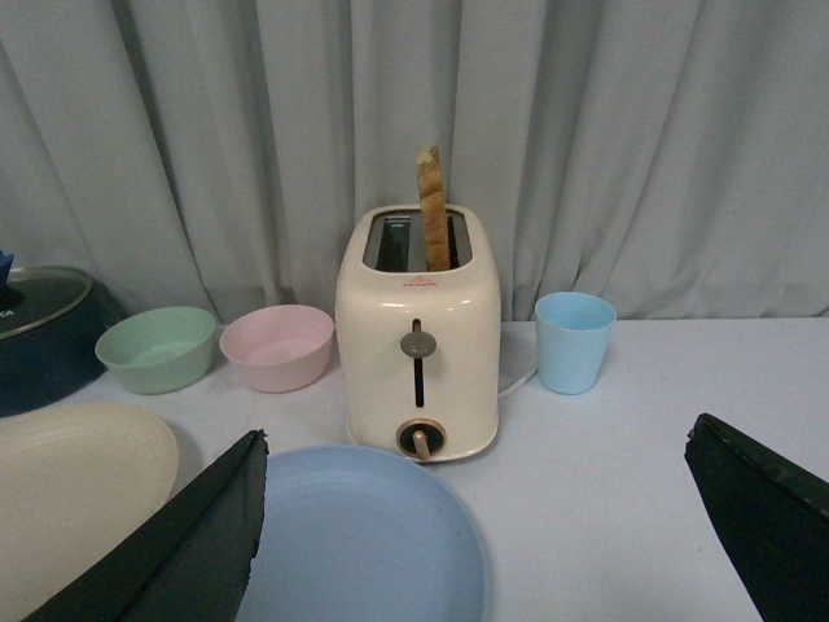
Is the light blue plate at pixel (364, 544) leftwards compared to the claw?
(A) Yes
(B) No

(A) Yes

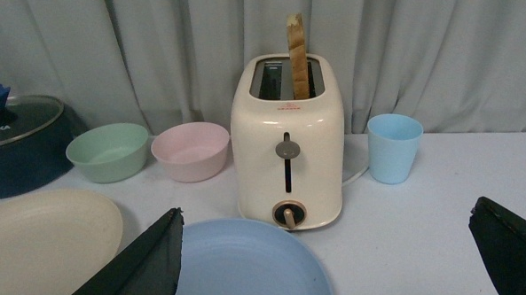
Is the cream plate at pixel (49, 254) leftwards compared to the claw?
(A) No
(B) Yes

(B) Yes

